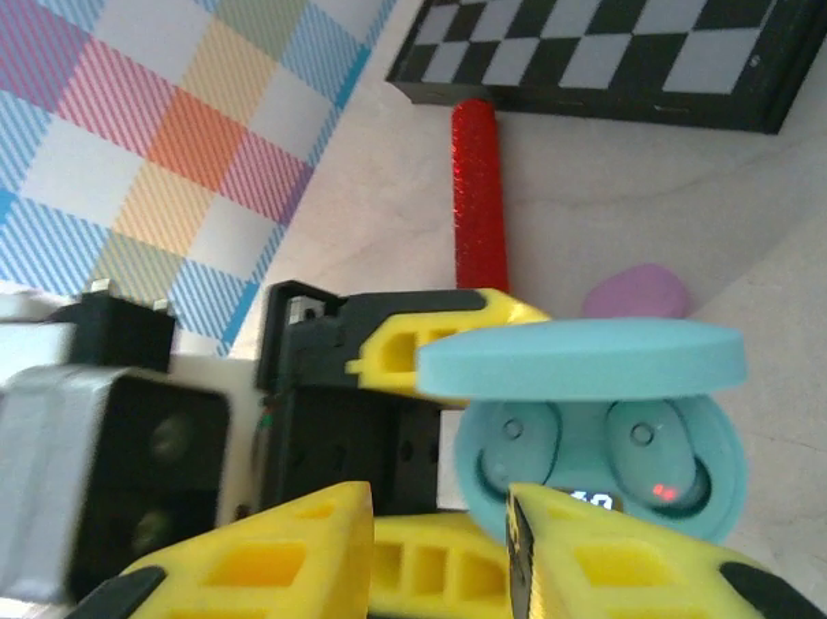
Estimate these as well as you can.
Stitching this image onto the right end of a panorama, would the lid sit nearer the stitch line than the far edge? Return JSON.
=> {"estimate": "no"}
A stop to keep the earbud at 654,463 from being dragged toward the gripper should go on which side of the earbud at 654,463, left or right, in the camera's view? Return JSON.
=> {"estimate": "left"}
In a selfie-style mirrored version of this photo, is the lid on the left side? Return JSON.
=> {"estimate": "yes"}
